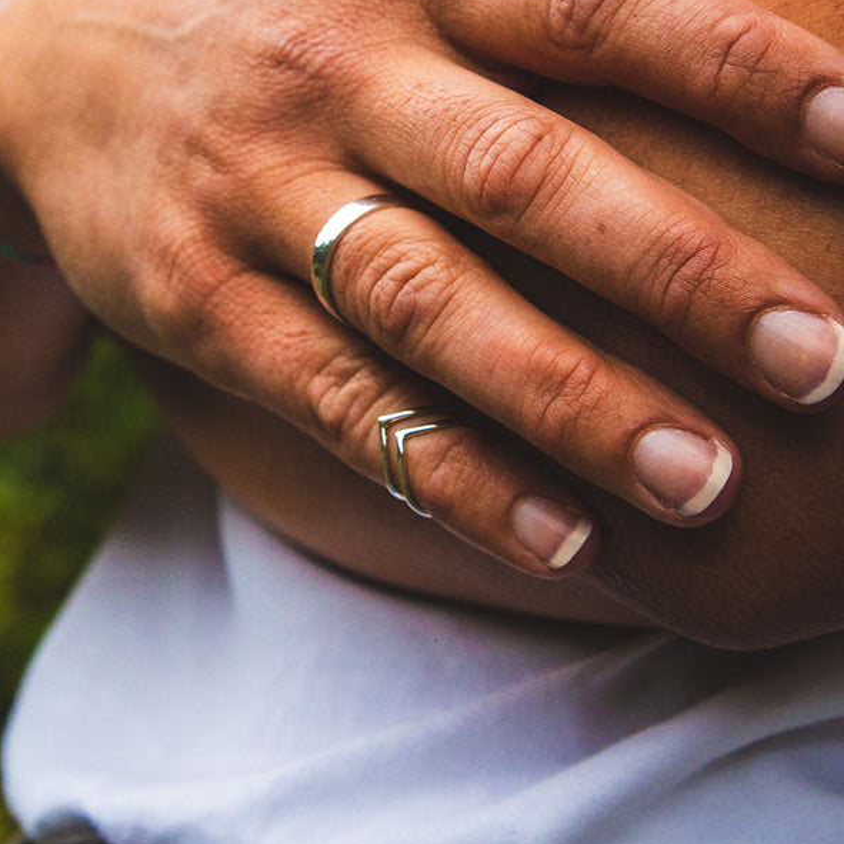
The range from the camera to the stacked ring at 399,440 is 9.2 in.
